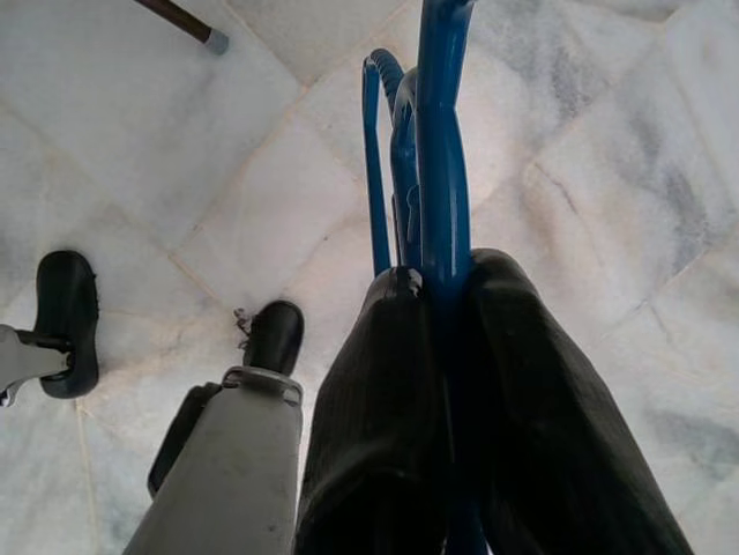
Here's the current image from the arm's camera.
> Of point column 544, row 91 and the table leg at column 179, row 22, which sits deeper in the scene?
point column 544, row 91
> please estimate depth for point column 604, row 324
71.4 cm
> From the camera, how far is point column 64, row 352?
58.7 cm
> What depth does the camera see point column 715, row 130 at?
69.8 cm
> In the actual world, point column 64, row 352 is how far from the table leg at column 179, row 22?
42.6 cm
> Find the depth of point column 564, row 71.
66.3 cm
> Point column 27, row 481 is how far from the camera?
64.9 cm
